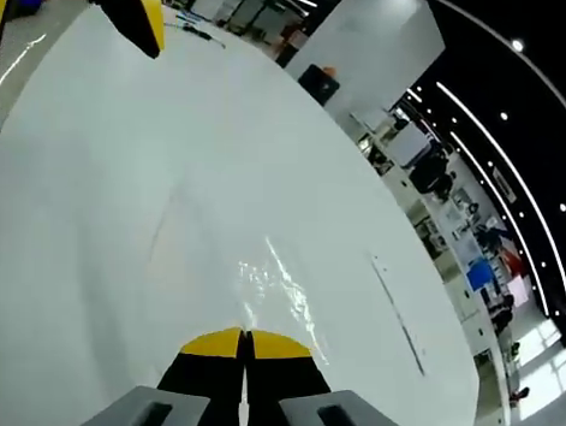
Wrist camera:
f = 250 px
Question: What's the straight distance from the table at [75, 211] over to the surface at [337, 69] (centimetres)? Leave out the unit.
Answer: 260.3

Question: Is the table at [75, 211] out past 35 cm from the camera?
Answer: no

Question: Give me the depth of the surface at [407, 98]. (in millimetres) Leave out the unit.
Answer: 4380

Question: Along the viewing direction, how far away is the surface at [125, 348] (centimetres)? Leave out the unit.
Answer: 13.6

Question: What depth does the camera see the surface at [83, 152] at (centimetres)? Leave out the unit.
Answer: 19.8

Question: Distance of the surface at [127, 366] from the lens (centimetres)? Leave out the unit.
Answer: 12.9

